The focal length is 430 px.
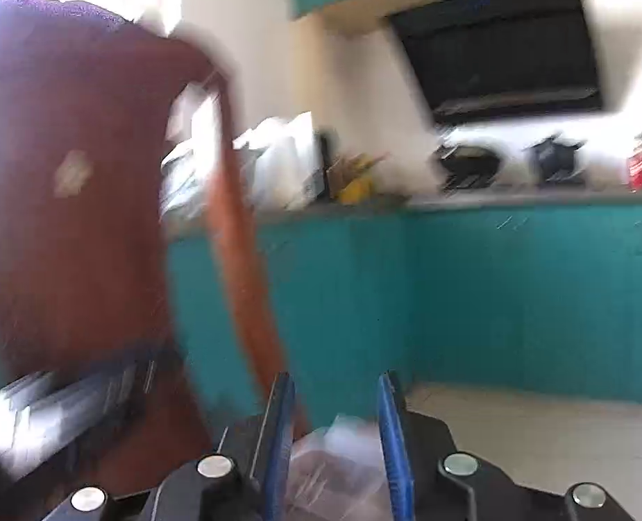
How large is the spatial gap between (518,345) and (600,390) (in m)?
0.37

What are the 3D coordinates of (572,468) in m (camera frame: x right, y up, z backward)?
(0.744, -0.615, -0.994)

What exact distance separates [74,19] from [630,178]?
1.93m

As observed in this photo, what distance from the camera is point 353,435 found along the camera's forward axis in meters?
0.34

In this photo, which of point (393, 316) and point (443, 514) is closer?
point (443, 514)

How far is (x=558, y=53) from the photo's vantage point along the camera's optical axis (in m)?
1.43

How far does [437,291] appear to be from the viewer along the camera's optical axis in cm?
160.6

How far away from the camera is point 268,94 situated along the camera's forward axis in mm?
1813

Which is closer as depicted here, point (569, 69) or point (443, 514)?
point (443, 514)

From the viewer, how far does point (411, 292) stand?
5.470ft

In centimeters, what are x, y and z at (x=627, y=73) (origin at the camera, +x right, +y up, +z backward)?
(135.9, 86.1, -141.7)

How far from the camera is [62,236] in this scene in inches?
11.63

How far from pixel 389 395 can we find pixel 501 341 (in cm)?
153.9

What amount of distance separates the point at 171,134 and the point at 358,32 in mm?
2111

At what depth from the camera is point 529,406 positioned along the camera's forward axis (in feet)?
4.60

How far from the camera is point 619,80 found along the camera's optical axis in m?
1.44

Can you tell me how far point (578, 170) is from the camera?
57.20 inches

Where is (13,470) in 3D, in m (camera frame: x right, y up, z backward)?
(-0.120, -0.079, -0.117)

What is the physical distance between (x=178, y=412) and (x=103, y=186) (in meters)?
0.21

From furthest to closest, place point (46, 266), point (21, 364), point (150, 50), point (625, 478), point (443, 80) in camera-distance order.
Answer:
point (443, 80), point (625, 478), point (150, 50), point (46, 266), point (21, 364)

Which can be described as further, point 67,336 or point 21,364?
point 67,336

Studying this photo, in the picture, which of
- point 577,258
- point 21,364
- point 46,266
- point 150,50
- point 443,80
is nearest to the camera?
point 21,364

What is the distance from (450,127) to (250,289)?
177.9 centimetres
